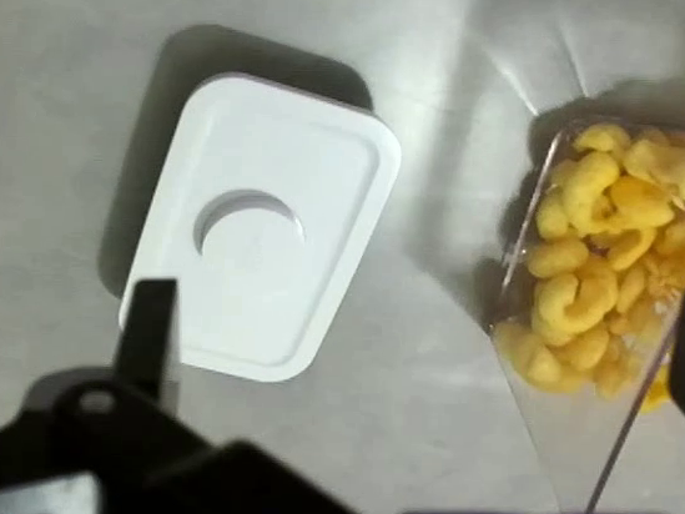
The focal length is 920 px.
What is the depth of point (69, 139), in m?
0.450
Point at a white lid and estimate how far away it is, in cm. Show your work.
Position in the image: (281, 166)
Opposite edges: (154, 197), (355, 264)
Span in pixels = √((355 - 154)² + (264 - 197)²) = 212 px
Physical span ≈ 10.5 cm
Distance = focal length · physical span / span in pixels = 920 · 10.5 / 212 = 45.6 cm
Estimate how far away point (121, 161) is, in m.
0.457
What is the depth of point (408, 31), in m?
0.428
